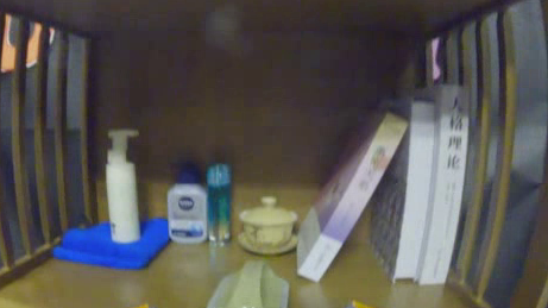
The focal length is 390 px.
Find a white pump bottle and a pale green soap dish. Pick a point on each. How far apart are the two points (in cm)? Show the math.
White pump bottle: pixel (121, 183), depth ≈ 52.9 cm
Pale green soap dish: pixel (247, 302), depth ≈ 32.8 cm
Offset across the image ≈ 21.4 cm
Depth offset = 52.9 − 32.8 = 20.1 cm
Total distance = √(offset across the image² + depth offset²) = √(21.4² + 20.1²) = 29.4 cm
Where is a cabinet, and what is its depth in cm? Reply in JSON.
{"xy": [196, 107], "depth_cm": 58.1}
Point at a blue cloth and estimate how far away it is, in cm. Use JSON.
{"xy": [111, 253], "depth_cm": 48.0}
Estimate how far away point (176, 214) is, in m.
0.572
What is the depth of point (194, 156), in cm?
59.7
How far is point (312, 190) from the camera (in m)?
0.592
